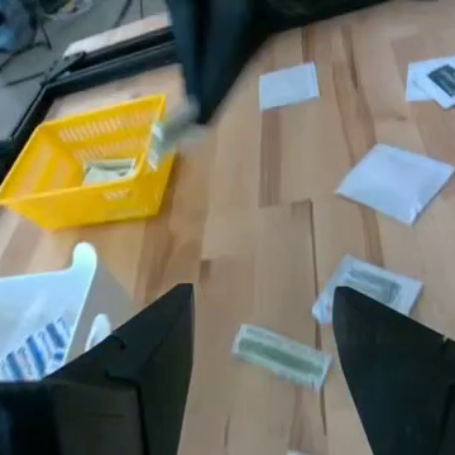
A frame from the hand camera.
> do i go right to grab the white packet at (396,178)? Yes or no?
yes
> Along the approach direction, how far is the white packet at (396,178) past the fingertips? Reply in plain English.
That'd be 19.9 centimeters.
